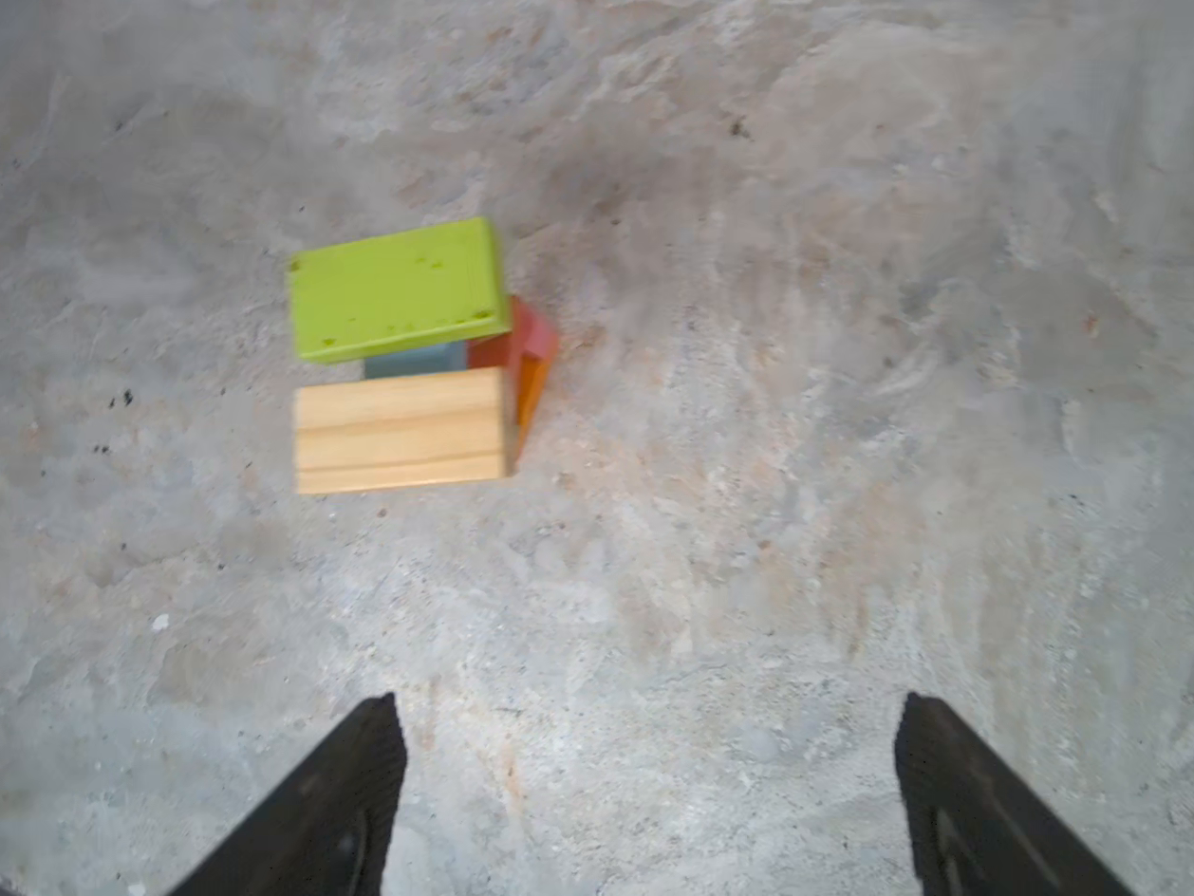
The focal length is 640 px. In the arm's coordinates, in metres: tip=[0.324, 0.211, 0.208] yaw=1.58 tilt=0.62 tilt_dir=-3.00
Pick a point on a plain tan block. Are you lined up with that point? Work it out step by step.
Plain tan block: at (428, 427)
Spot straight below the gripper: (681, 560)
Gap right in the picture ~ -0.067 m
Gap up in the picture ~ 0.049 m
Picture right, in the arm's axes = (cos(yaw), sin(yaw)) = (cos(1.58), sin(1.58)) = (-0.009, 1.000)
Picture up, in the arm's axes = (-sin(yaw), cos(yaw)) = (-1.000, -0.009)
Move = gap right * picture right + gap up * picture up = -0.067 * (-0.009, 1.000) + 0.049 * (-1.000, -0.009) = (-0.048, -0.067) m
New position = tip + move = (0.324, 0.211) + (-0.048, -0.067) = (0.276, 0.144) m
Length of the move = sqrt((-0.048)**2 + (-0.067)**2) = 0.082 m
Lined up (within 0.02 m)? 0.082 >= 0.02, so no
